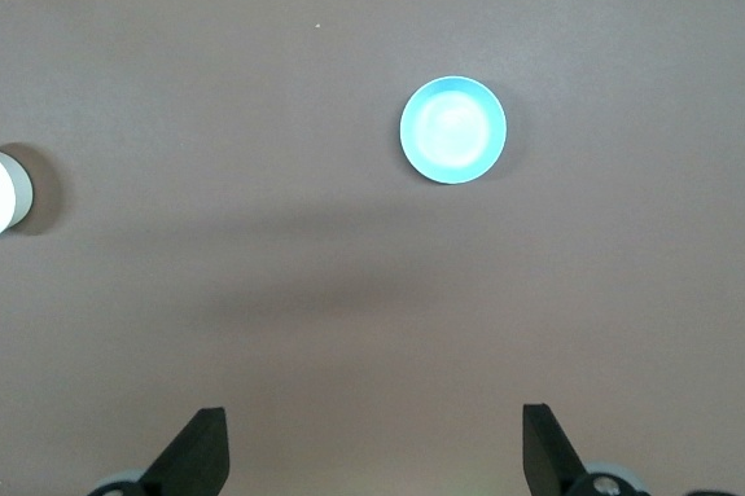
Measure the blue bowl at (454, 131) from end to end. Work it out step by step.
True size ≈ 12.6 cm
Edge pixels: (399, 130), (507, 130)
Apparent size = 507 - 399 = 108 px
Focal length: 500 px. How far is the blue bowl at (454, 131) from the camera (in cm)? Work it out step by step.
Distance from the camera = focal length × true size / apparent size = 500 × 12.6 / 108 = 58.3 cm
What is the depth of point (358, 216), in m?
0.634
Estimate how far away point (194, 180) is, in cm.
63.3
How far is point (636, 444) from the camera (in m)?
0.683
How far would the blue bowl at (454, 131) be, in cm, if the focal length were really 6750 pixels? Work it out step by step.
Distance from the camera = focal length × true size / apparent size = 6750 × 12.6 / 108 = 787.5 cm
